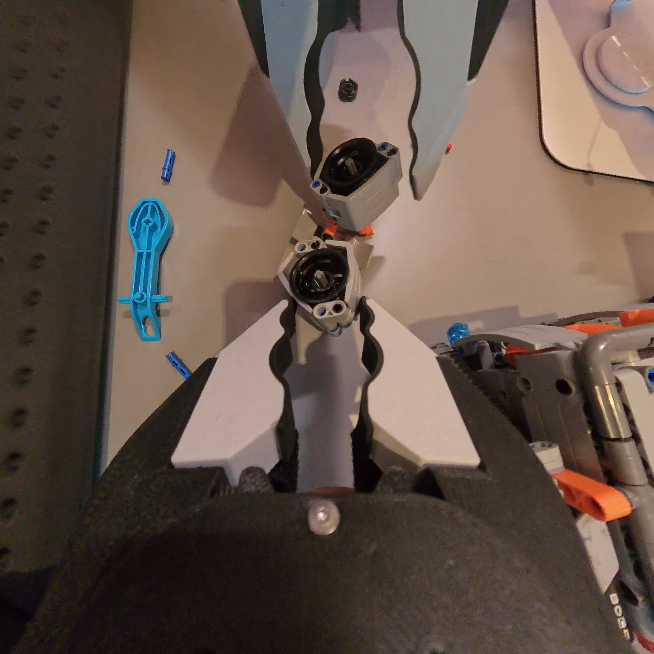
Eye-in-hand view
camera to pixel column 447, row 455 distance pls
6 centimetres
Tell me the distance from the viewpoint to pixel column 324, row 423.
19 centimetres
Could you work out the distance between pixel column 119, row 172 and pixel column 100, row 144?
2 centimetres
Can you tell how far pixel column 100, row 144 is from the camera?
18 centimetres
